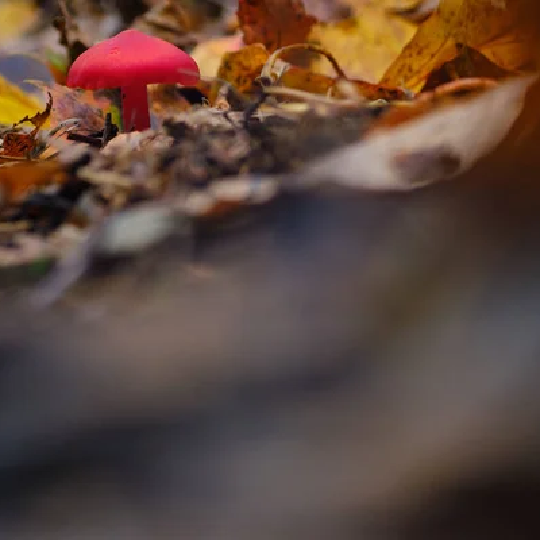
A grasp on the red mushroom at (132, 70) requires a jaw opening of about 0.04 m.
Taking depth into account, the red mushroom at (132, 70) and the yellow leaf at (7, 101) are 0.10 m apart.
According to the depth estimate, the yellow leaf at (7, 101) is 0.45 m from the camera.
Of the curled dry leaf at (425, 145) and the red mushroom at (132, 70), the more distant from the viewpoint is the red mushroom.
